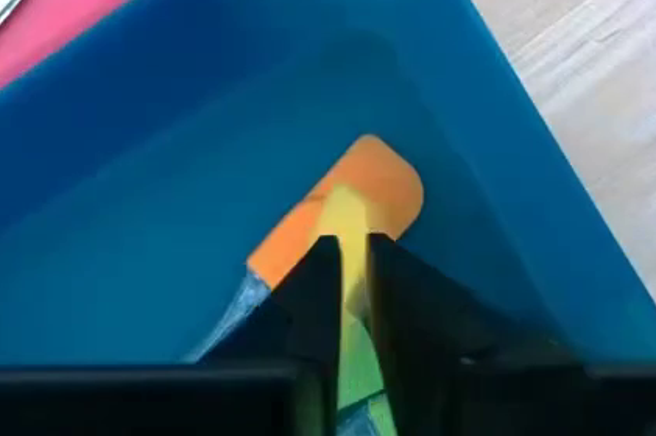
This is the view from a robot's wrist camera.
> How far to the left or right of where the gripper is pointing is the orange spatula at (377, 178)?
0.015 m right
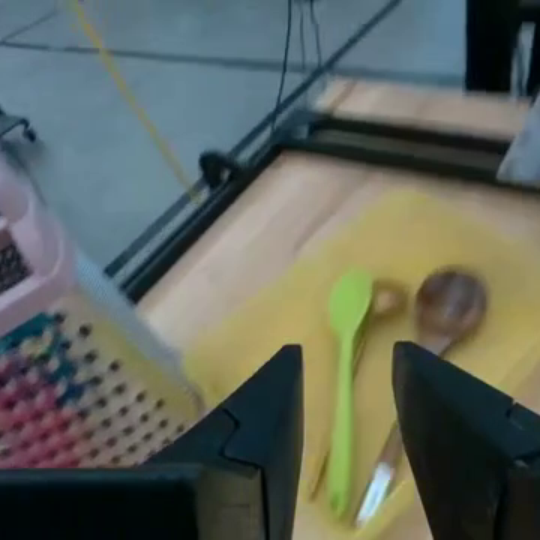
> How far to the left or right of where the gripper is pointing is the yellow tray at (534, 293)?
0.190 m right
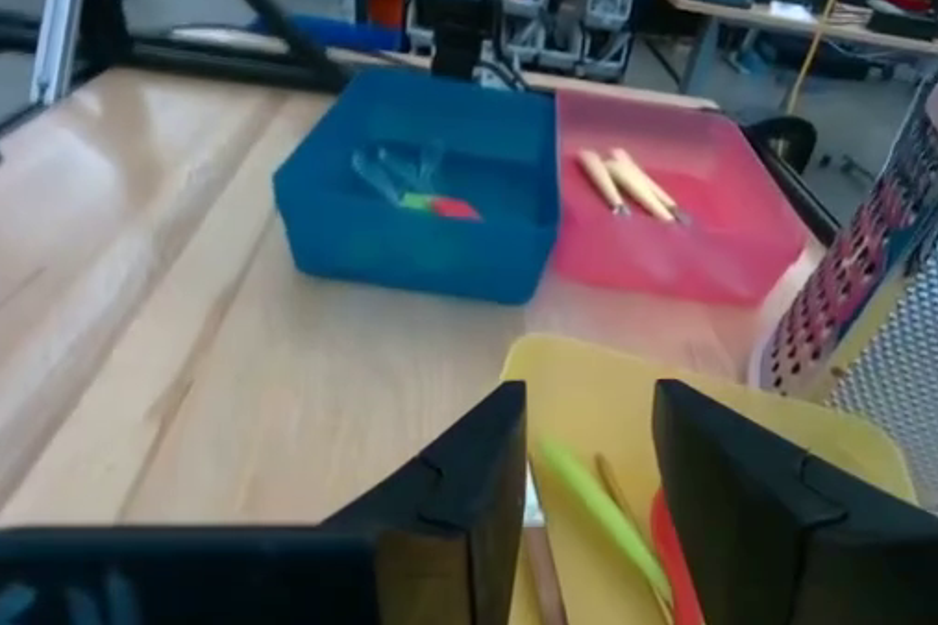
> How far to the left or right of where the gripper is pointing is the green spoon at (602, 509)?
0.021 m right
